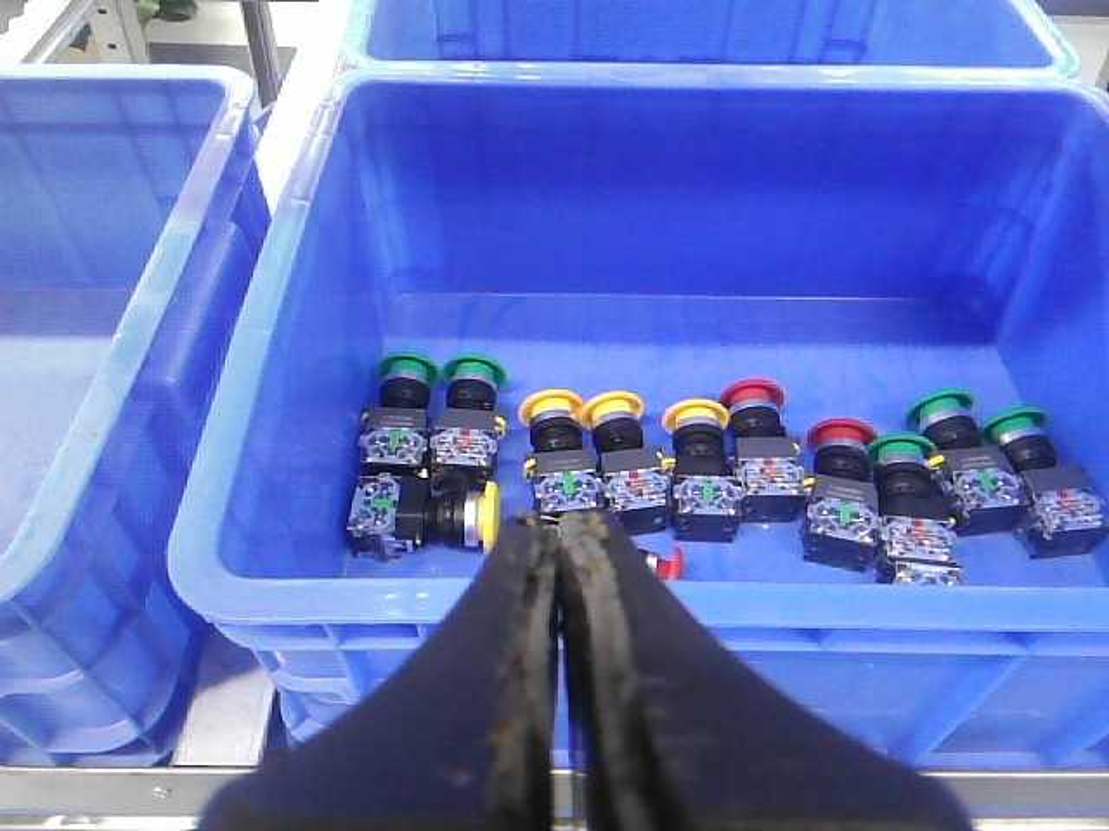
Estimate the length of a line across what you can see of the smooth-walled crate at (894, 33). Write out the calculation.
Physical size: about 42.7 cm
Edges: (351, 26), (1061, 37)
Apparent size = sqrt((1061 - 351)^2 + (37 - 26)^2) = 710 px
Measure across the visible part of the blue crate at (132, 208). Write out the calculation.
Physical size: about 34.7 cm
Edges: (134, 70), (134, 762)
Apparent size = 762 - 70 = 692 px
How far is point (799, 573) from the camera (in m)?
0.447
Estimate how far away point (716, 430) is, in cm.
47.2
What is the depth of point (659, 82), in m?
0.468
